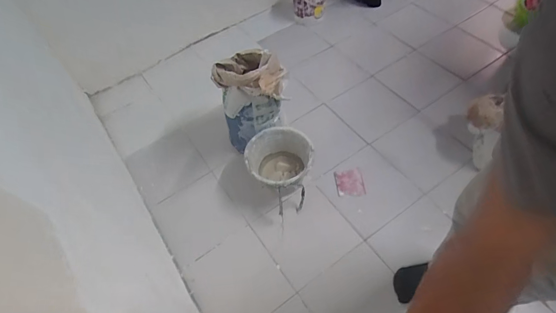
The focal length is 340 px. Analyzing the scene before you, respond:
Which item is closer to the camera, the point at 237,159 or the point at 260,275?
the point at 260,275

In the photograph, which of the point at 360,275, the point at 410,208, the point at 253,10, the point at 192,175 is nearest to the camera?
the point at 360,275

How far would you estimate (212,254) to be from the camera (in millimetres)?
1170

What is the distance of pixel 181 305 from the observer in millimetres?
1112

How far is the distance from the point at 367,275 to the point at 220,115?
814 mm

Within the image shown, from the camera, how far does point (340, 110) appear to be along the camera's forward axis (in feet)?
4.857

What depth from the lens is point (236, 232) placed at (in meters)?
1.208

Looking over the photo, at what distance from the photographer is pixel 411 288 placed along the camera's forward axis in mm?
1066

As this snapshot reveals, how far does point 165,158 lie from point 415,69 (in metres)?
1.343

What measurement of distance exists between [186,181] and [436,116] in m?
1.099

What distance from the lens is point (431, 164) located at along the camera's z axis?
1333 millimetres

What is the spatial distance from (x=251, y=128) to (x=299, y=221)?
385 millimetres

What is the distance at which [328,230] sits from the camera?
1196 millimetres

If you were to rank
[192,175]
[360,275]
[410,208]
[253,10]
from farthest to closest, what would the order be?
[253,10] → [192,175] → [410,208] → [360,275]

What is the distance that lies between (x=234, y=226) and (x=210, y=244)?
0.103 meters

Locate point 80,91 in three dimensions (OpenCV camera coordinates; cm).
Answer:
(-89.7, -29.3, 153.5)

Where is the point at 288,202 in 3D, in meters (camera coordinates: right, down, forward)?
(0.040, 0.174, 1.279)

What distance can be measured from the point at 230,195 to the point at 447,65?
139.4 cm

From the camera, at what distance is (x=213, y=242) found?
1191mm

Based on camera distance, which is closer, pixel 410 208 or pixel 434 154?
pixel 410 208

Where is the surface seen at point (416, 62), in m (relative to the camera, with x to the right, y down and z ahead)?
(0.740, -0.503, 1.809)

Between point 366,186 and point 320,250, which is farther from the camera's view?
point 366,186

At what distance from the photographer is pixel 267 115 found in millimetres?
1242
